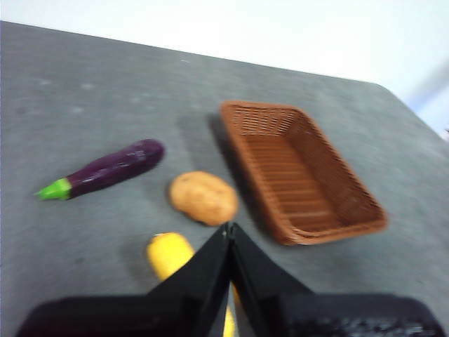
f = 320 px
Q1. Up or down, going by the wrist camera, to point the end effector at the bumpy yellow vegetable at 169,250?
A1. Down

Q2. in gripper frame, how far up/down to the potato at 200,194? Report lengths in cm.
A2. Down by 9.8 centimetres

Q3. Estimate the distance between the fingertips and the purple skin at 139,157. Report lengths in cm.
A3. Roughly 32.2 centimetres

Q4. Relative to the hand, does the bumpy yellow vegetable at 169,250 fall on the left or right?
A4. Left

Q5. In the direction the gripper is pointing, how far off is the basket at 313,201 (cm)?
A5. Roughly 37.2 centimetres

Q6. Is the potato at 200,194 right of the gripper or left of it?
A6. Left

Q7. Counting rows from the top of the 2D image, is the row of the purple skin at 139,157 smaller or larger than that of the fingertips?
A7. Smaller

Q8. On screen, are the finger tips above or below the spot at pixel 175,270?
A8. Above

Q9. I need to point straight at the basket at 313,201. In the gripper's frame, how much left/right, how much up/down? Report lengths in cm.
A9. Right by 14.3 centimetres and down by 17.0 centimetres

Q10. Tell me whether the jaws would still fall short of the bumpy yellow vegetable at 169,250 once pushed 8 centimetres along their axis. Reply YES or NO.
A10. YES

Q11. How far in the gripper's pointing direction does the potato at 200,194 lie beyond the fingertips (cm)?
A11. Roughly 24.7 centimetres

